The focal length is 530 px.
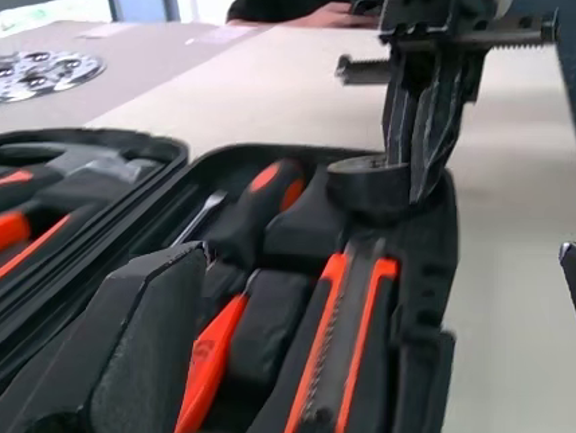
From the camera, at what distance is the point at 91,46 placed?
716 millimetres

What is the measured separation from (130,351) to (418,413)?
9.8 cm

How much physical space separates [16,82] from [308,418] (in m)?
0.527

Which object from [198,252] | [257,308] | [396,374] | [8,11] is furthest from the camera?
[8,11]

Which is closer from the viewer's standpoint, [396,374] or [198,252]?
[198,252]

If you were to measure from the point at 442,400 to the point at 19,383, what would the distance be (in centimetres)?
11.1

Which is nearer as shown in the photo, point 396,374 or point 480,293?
point 396,374

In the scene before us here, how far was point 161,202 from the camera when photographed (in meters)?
0.257

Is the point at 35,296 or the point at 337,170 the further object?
the point at 337,170

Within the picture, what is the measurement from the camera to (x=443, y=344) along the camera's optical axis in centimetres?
15.8

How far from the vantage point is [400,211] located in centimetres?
24.1

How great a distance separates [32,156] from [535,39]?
10.84 inches

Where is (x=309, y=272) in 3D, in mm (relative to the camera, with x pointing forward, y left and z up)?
(223, -9, -24)

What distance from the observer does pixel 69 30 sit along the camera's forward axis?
2.744 ft

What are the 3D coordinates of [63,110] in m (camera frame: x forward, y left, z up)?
(0.485, 0.195, 0.092)

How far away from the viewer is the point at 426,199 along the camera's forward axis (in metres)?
0.244

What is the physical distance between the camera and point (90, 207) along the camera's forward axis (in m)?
0.249

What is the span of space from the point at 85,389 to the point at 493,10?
0.837ft

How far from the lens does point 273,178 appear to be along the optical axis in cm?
27.3

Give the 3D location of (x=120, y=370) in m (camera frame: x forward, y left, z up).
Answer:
(0.066, 0.020, -0.019)

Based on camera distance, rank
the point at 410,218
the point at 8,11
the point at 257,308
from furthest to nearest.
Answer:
1. the point at 8,11
2. the point at 410,218
3. the point at 257,308

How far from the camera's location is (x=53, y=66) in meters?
0.599

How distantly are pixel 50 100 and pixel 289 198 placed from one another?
34.6 centimetres
